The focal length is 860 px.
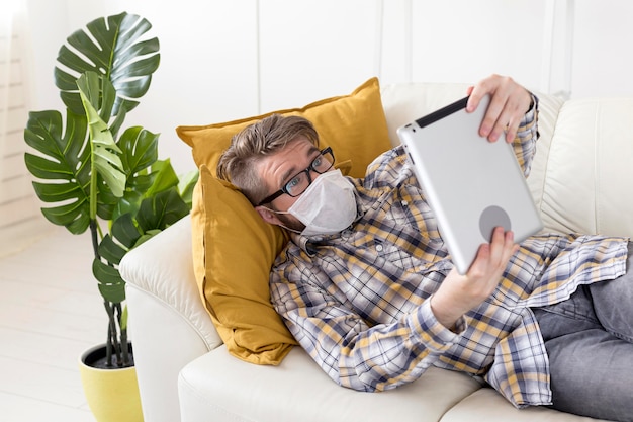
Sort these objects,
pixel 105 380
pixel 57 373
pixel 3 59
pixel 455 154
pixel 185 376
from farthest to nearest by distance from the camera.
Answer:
pixel 3 59 → pixel 57 373 → pixel 105 380 → pixel 185 376 → pixel 455 154

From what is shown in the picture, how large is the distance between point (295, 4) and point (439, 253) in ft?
5.97

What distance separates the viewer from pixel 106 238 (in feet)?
6.85

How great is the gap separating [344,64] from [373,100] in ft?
3.87

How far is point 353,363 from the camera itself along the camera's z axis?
153 cm

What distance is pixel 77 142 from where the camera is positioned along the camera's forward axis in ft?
7.04

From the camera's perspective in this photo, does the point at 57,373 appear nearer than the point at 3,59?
Yes

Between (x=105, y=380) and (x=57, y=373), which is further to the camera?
(x=57, y=373)

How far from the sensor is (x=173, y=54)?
365 centimetres

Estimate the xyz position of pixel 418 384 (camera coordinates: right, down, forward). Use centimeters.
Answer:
(19, 32, 159)

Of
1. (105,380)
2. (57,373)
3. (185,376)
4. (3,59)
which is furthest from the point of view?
(3,59)

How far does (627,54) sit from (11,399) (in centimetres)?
218

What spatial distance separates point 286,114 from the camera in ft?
6.84

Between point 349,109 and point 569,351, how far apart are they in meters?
0.87

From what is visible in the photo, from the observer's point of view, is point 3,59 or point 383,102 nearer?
point 383,102

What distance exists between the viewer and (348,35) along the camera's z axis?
327cm

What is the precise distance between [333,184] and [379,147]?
1.17ft

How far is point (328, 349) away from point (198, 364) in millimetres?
277

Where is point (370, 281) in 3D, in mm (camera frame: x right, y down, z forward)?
(108, 142, 1714)

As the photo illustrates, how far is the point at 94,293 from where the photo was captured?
3.10m

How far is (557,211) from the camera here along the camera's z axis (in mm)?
1970

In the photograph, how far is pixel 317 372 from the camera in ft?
5.31

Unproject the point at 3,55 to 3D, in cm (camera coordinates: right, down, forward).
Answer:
(-125, -62, 343)
